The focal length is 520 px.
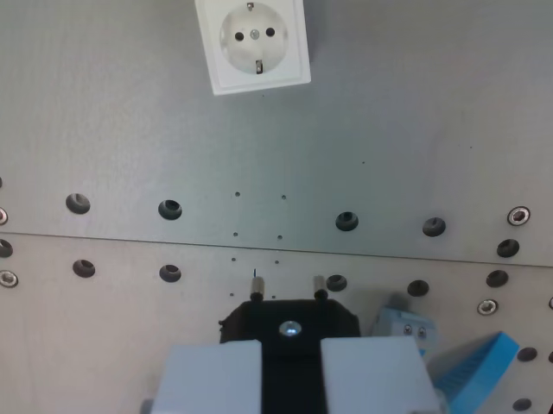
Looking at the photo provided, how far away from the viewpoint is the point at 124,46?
0.353 m

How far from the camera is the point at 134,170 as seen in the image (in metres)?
0.395

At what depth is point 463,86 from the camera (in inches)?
14.61

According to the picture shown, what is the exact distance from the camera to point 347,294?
17.87 inches

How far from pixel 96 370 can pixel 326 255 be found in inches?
9.55

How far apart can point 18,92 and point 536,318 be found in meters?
0.459

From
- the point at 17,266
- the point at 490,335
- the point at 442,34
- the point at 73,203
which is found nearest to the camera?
the point at 442,34

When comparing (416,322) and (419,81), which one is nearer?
(419,81)

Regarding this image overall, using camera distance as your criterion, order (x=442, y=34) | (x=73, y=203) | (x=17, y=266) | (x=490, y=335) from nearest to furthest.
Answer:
(x=442, y=34) < (x=73, y=203) < (x=17, y=266) < (x=490, y=335)

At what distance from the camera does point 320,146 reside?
38.9 cm

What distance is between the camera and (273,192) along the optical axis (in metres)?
0.406

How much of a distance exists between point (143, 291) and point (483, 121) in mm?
304

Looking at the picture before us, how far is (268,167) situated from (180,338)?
185 millimetres

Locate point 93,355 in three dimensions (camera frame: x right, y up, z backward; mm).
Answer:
(-169, -132, -481)

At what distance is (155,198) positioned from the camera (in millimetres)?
407

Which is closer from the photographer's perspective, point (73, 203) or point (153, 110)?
point (153, 110)

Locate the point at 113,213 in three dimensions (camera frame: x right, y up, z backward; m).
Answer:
(-0.130, -0.002, -0.413)

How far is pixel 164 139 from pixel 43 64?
0.306 ft

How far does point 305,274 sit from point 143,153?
0.166m

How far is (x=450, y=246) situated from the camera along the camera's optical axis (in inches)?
17.03

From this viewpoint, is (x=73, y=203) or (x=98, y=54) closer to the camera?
(x=98, y=54)

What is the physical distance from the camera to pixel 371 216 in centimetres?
41.8

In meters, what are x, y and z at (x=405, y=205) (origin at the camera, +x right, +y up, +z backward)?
(0.100, 0.005, -0.414)
